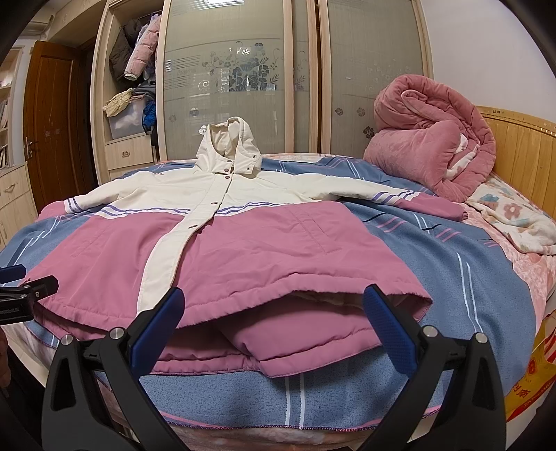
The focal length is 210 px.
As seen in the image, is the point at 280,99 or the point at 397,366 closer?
the point at 397,366

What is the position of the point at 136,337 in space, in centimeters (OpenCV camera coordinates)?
(-5.4, 4.3, 6.2)

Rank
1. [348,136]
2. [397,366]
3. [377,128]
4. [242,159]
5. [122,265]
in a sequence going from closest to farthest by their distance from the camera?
[397,366] → [122,265] → [242,159] → [377,128] → [348,136]

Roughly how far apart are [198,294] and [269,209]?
0.724 ft

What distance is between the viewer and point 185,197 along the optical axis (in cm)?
48.6

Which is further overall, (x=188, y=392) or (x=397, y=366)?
(x=188, y=392)

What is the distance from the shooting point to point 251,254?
0.192 m

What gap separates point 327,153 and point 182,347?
1250 mm

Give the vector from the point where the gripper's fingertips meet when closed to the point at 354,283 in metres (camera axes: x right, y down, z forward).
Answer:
(0.059, 0.007, 0.022)

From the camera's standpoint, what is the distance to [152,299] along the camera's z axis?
6.84 inches

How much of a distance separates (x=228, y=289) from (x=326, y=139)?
3.988ft

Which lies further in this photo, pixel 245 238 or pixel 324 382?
pixel 245 238

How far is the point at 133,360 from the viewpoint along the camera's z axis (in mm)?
54

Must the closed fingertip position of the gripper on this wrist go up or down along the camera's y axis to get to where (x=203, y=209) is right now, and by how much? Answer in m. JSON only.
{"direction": "up", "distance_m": 0.073}

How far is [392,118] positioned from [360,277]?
35.78 inches

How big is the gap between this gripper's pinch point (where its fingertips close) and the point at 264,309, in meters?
0.039

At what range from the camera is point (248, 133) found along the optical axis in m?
0.689

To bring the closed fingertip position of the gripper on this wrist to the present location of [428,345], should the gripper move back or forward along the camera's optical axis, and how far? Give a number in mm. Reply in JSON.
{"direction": "back", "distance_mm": 75}

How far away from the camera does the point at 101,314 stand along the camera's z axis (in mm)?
159

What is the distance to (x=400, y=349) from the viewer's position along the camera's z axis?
6.6 cm

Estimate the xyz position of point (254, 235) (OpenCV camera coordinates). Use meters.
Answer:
(-0.028, 0.011, 0.286)

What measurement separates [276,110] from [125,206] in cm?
99.0

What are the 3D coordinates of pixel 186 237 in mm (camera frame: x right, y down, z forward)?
(-110, 13, 250)

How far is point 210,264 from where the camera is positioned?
193 millimetres

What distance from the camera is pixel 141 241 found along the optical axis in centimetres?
25.1

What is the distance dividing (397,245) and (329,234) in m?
0.130

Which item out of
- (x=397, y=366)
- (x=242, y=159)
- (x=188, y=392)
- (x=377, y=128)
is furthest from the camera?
(x=377, y=128)
